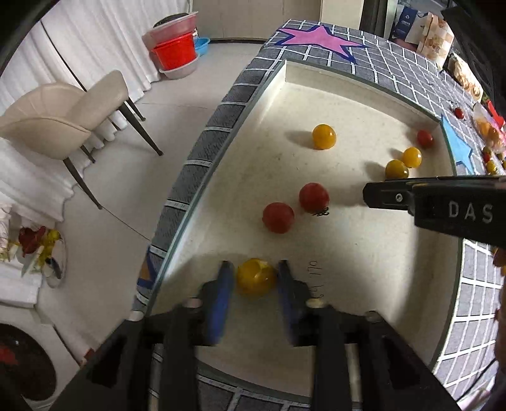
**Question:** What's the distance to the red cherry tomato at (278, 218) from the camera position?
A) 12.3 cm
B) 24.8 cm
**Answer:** A) 12.3 cm

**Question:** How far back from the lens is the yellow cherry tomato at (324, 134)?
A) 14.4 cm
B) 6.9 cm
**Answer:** A) 14.4 cm

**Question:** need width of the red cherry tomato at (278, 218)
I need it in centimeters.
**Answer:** 2.1 cm

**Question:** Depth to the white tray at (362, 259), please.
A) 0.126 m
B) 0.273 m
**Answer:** A) 0.126 m

